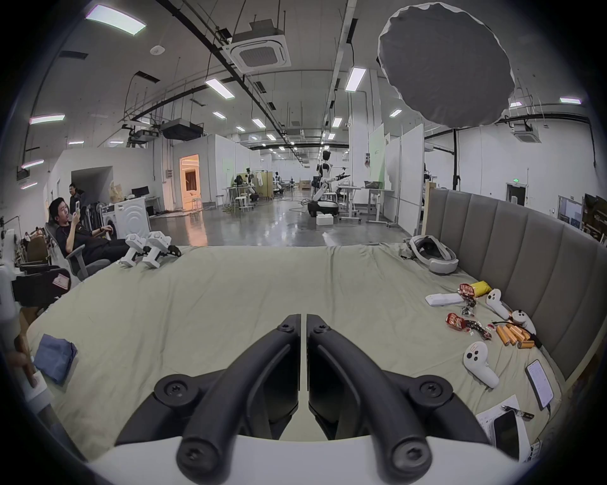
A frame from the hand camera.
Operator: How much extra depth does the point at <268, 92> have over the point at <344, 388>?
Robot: 17.1 feet
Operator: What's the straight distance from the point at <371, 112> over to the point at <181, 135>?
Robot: 22.6 feet
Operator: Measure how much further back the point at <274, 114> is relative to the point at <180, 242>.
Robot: 11.5 feet
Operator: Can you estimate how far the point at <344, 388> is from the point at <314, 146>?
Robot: 24.4 feet
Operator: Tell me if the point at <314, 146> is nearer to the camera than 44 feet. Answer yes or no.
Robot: yes
